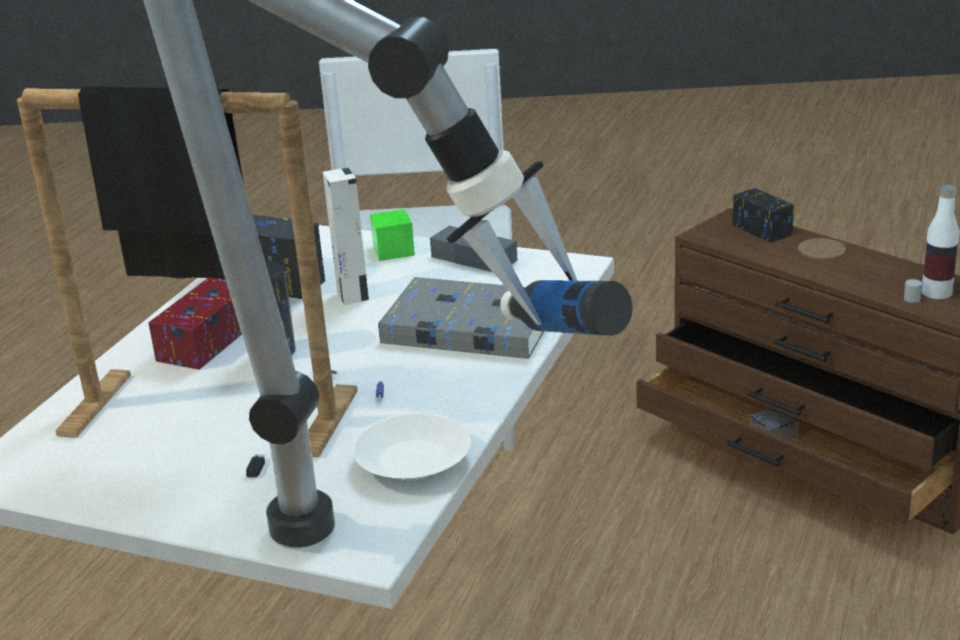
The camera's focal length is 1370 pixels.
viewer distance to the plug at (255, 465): 5.5 ft
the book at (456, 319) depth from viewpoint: 6.4 ft
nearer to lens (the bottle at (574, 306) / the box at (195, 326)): the bottle
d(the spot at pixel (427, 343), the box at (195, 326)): 1.1 ft
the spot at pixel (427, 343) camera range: 6.4 ft
